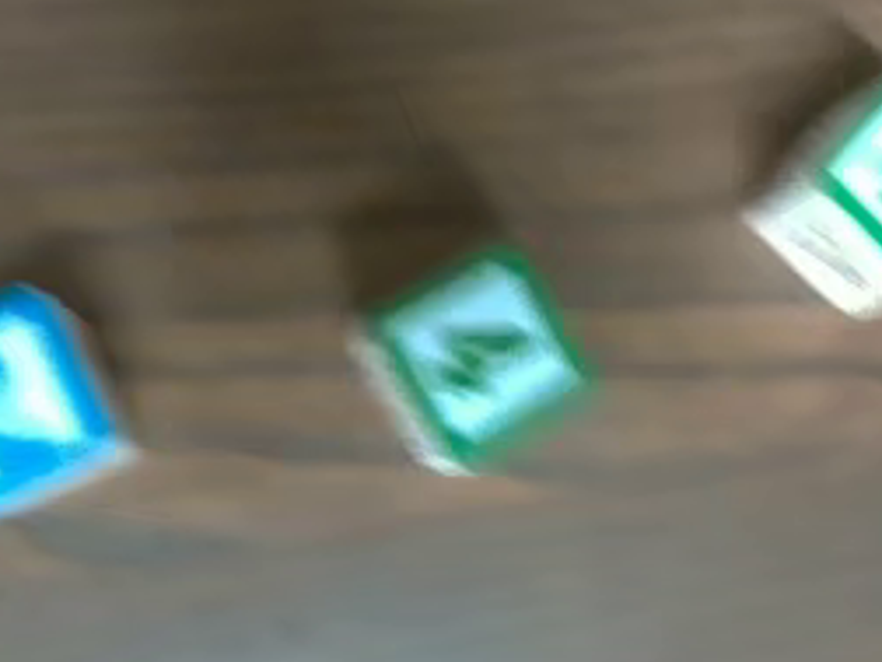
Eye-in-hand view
I need the width of the green block near x=470, y=355. Answer in millimetres. Roughly is fine.

34

depth from camera for the green block near x=470, y=355
Answer in millimetres. Roughly is fine.

200

